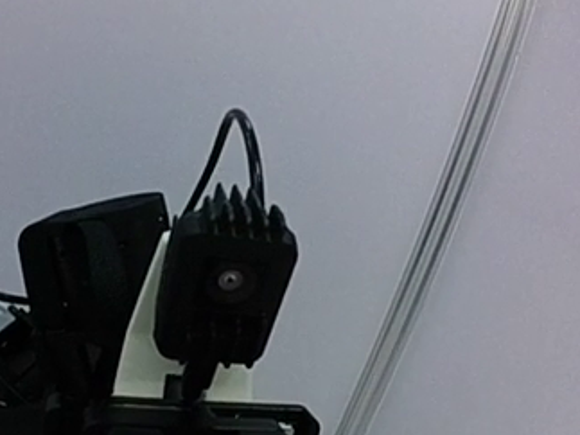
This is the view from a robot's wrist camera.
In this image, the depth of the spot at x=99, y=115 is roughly 61.2 cm.
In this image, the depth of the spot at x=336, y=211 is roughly 77.0 cm.
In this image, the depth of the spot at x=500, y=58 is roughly 77.3 cm.
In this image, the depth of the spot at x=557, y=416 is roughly 60.4 cm.
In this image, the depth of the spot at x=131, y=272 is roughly 25.8 cm.
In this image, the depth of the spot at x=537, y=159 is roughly 70.7 cm.
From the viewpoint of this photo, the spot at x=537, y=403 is 63.1 cm away.
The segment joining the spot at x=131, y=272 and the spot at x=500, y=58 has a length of 66.6 cm.
